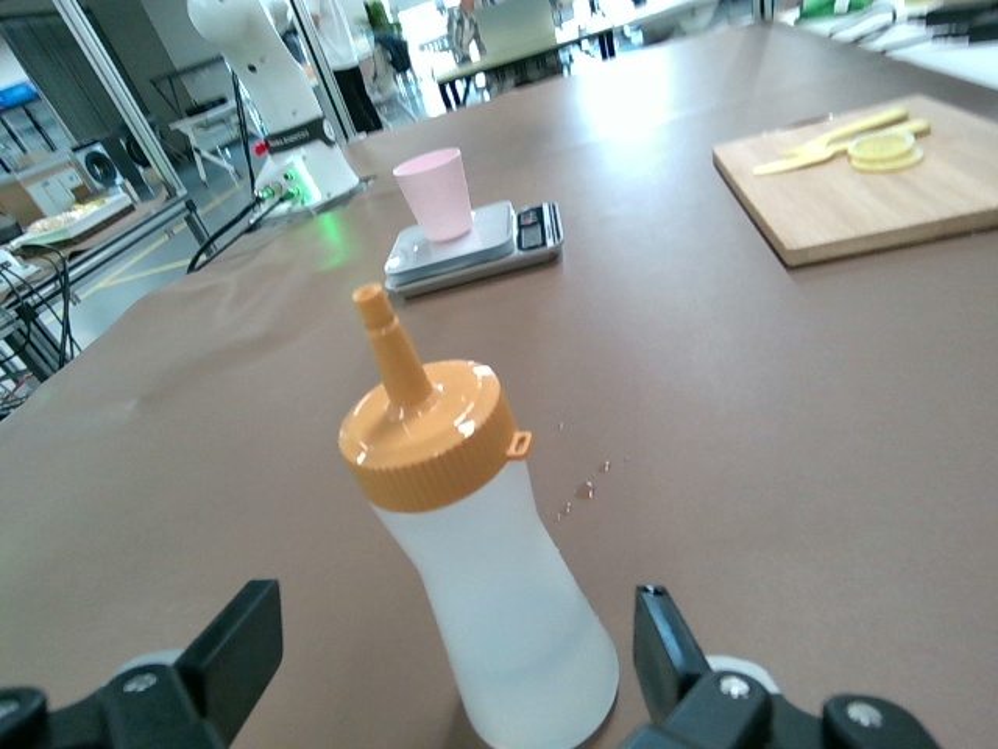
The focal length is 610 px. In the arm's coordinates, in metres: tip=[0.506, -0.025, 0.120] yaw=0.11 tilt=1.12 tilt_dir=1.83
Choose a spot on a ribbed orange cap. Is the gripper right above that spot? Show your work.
Ribbed orange cap: at (431, 436)
Where the gripper would land: below the image
Offset right in the image ≈ 0.002 m
Offset up in the image ≈ 0.026 m
Image right, in the arm's axes = (cos(yaw), sin(yaw)) = (cos(0.11), sin(0.11)) = (0.994, 0.110)
Image up, in the arm's axes = (-sin(yaw), cos(yaw)) = (-0.110, 0.994)
Move = offset right · image right + offset up · image up = 0.002 · (0.994, 0.110) + 0.026 · (-0.110, 0.994) = (-0.001, 0.026) m
Goal = tip + move = (0.506, -0.025) + (-0.001, 0.026) = (0.505, 0.001) m
Length of the move = √((-0.001)² + 0.026²) = 0.026 m
Lined up (within 0.02 m)? 0.026 ≥ 0.02, so no
